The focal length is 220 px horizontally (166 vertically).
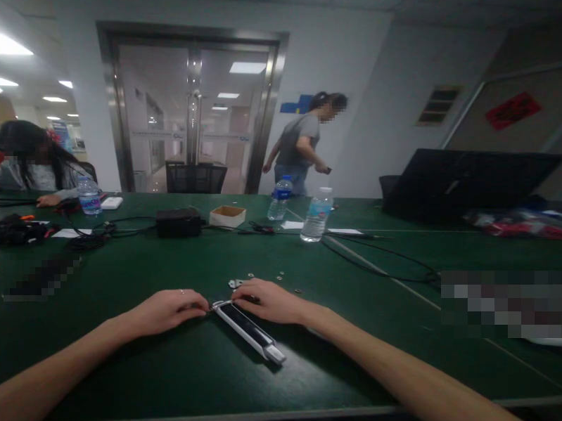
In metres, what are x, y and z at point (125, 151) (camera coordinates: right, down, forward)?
(-1.861, -1.003, 2.392)

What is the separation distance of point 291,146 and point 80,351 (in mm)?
2027

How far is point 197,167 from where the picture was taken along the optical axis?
2.694 metres

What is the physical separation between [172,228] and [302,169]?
1.554 m

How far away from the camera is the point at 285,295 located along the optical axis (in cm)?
35.8

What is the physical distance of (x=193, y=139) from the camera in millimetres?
2566

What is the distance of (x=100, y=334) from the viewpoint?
21.3 centimetres

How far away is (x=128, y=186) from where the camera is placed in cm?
256.6

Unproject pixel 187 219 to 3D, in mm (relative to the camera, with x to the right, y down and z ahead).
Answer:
(-275, 35, 635)

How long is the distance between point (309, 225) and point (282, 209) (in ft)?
0.696

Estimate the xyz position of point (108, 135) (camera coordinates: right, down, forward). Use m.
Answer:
(-1.885, -1.168, 2.131)

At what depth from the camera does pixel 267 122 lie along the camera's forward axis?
2.869m

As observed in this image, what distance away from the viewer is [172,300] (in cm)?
29.0

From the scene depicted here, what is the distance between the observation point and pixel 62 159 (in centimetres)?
95.8

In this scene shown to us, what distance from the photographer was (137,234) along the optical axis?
589 mm

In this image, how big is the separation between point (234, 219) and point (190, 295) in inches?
19.27

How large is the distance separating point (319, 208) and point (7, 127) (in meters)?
1.399
